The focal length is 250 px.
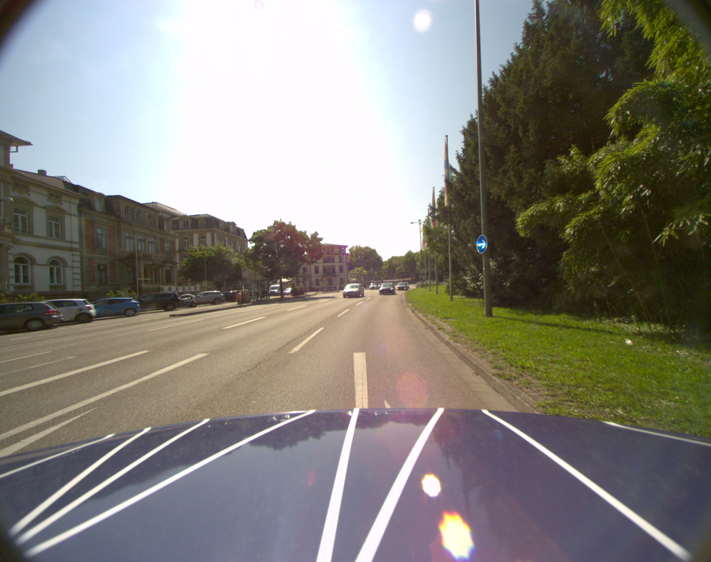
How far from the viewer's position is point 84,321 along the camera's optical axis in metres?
15.1

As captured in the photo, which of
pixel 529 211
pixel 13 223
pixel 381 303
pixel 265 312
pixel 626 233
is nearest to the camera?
pixel 626 233

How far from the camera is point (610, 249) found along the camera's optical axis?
5.16 meters

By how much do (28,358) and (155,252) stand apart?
3598cm

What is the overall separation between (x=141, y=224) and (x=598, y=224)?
44301 millimetres

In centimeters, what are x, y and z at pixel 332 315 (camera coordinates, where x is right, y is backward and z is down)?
(-125, -1287, 162)

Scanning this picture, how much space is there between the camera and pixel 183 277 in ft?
182

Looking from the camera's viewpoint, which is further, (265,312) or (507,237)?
(265,312)

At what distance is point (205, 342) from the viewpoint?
740 centimetres

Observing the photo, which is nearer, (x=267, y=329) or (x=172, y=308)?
(x=267, y=329)

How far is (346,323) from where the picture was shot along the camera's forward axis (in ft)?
33.7

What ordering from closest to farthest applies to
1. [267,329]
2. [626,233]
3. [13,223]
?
[626,233]
[267,329]
[13,223]

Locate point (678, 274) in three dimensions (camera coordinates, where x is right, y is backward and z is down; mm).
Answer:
(5910, -4588, -173)

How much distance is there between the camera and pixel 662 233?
4731 millimetres

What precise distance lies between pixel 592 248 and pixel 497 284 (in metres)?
4.89

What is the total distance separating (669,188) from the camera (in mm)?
3892

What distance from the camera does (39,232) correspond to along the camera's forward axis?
22.8m

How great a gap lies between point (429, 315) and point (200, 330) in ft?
30.4

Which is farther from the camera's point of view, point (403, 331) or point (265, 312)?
point (265, 312)

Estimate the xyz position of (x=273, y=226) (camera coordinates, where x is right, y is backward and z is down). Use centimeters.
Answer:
(-1062, -3199, -732)

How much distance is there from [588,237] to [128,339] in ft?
47.9

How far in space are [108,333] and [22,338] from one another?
375 centimetres

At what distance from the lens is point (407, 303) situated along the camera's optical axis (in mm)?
17764
